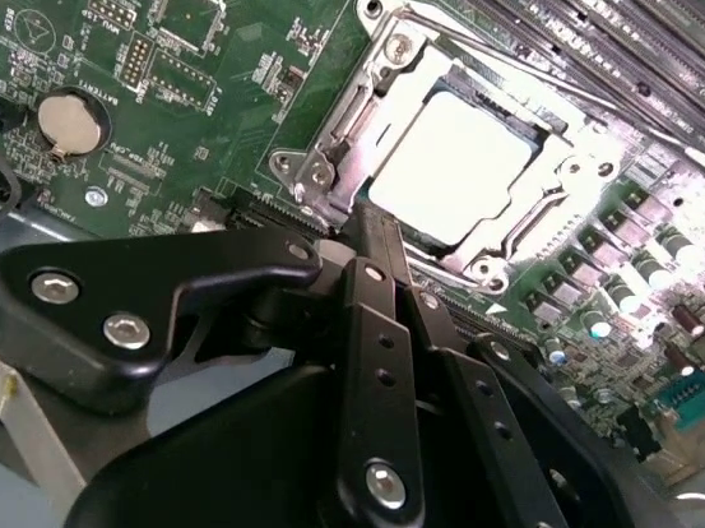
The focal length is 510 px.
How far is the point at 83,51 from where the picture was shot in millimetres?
154

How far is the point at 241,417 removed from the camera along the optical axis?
0.071m

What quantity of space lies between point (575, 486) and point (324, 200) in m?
0.116

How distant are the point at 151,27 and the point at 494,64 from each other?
10.4cm

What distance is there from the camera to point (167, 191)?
0.179 m

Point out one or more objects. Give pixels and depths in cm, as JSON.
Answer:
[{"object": "coin battery", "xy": [66, 119], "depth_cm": 15.8}, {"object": "cpu", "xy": [446, 162], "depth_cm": 16.5}]

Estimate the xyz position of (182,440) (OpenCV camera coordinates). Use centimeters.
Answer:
(-2.2, 2.3, 6.3)

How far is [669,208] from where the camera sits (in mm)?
183

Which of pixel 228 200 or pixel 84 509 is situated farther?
pixel 228 200

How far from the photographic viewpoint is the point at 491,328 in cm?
20.9

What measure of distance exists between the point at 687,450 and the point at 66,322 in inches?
9.88

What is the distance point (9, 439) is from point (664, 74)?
0.189 m

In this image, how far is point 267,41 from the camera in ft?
0.501

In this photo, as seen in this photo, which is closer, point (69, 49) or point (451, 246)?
point (69, 49)

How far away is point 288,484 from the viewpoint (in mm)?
65

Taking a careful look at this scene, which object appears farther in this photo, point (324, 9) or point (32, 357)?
point (324, 9)

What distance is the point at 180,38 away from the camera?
0.498ft

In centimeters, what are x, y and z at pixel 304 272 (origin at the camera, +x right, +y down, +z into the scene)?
(-1.0, 0.2, 10.7)
